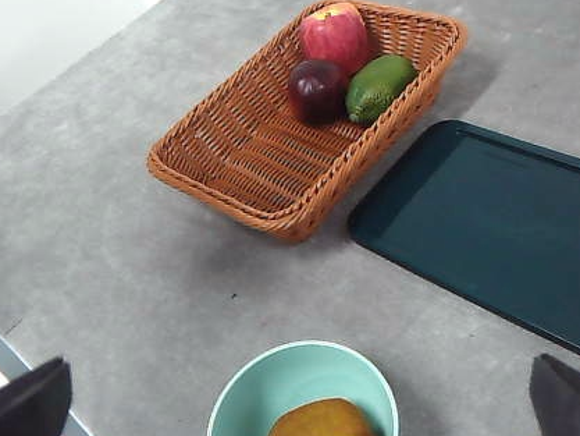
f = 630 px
From where the camera is, is the bowl near (241,410) the more distant one compared to the green fruit near (380,85)?
Options: Yes | No
No

Quick check: how far is the bowl near (241,410) from the flat dark tray near (547,243)?
Options: 22 in | 5 in | 10 in
10 in

Depth reading at the dark red-purple fruit near (317,88)?
Options: 37 in | 23 in
23 in

Along the viewing direction, how far away is the desk near (110,243)?
Options: 92 in | 24 in | 179 in | 47 in
24 in

